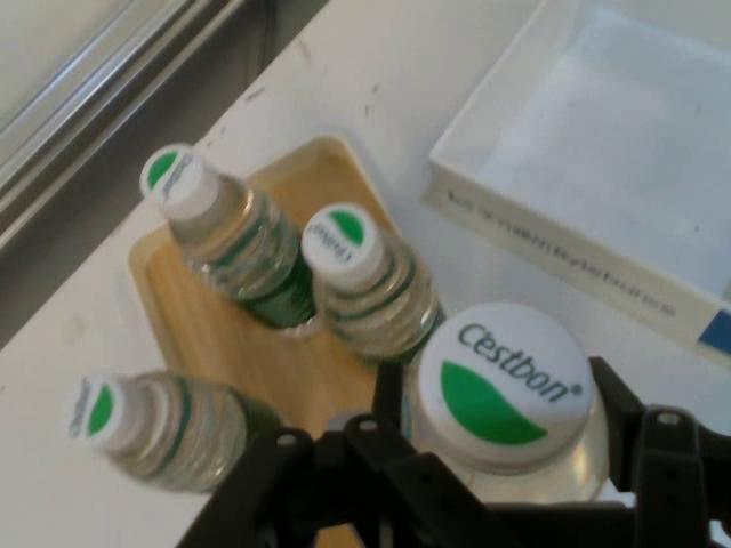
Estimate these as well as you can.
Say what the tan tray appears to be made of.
Wood or bamboo

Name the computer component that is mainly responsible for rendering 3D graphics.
The graphics processing unit (GPU)

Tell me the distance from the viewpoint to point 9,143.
approximately 599 mm

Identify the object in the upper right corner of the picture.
It is a shallow, open white box.

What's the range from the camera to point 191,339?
approximately 489 mm

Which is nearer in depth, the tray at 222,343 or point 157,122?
the tray at 222,343

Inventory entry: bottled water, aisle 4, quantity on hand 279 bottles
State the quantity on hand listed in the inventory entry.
279 bottles

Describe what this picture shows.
A black gripper holds a Cestbon water bottle near three similar bottles, a wooden tray and an open white box on a white surface.

